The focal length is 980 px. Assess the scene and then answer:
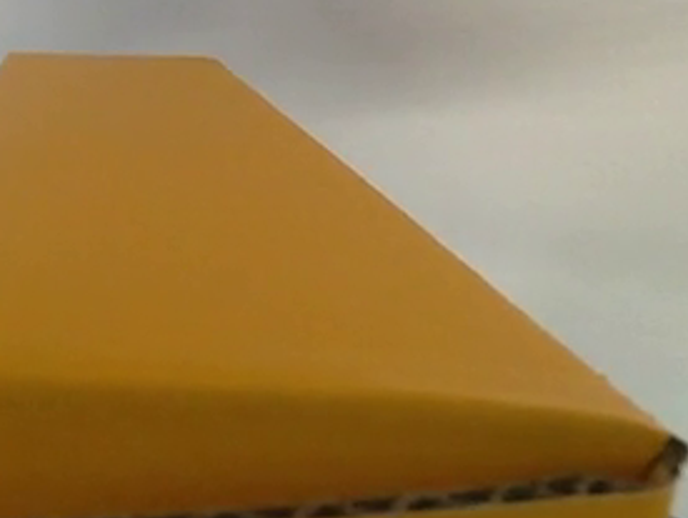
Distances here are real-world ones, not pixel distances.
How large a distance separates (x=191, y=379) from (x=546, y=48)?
0.513ft

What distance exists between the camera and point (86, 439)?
4.6 centimetres

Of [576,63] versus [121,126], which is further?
[576,63]

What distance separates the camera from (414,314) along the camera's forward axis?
0.06 metres

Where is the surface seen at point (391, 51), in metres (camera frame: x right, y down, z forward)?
(0.010, -0.047, 0.232)

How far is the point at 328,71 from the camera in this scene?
265 millimetres

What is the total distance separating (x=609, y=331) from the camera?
0.28 metres

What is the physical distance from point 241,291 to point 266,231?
0.01m

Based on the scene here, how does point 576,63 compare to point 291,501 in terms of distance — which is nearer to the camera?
point 291,501

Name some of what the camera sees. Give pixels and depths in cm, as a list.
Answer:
- box [193, 361]: 5.0 cm

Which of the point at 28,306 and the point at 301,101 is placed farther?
the point at 301,101

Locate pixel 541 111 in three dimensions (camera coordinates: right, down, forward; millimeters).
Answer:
(39, -30, 210)

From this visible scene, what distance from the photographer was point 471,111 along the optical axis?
231 millimetres

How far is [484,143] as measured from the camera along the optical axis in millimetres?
239

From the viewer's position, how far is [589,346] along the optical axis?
0.30 m

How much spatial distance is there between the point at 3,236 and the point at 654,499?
0.04 m

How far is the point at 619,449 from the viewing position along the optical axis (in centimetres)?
5.4

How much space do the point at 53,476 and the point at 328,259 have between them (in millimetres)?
31
